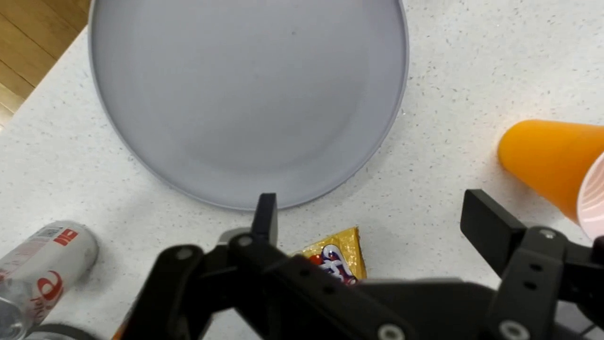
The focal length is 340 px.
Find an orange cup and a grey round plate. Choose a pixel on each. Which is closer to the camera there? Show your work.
Orange cup: pixel (548, 156), depth: about 27.6 cm
Grey round plate: pixel (255, 94), depth: about 31.1 cm
Comparison: 27.6 < 31.1
Closer: orange cup
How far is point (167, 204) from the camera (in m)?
0.34
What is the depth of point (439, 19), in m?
0.31
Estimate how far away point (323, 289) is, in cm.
8.4
